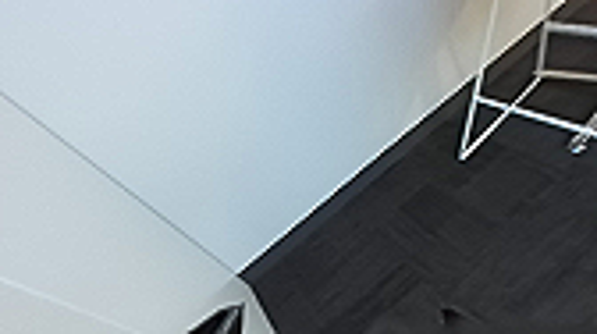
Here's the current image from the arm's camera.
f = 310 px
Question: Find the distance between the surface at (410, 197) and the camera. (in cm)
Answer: 128.0 centimetres.

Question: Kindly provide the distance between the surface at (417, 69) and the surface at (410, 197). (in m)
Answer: 0.514 metres.

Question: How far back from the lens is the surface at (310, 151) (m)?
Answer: 1.157 metres.

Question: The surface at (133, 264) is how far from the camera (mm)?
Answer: 687 millimetres.

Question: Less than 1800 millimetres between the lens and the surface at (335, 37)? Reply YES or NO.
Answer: YES.

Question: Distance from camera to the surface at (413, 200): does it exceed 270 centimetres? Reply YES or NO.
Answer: NO.

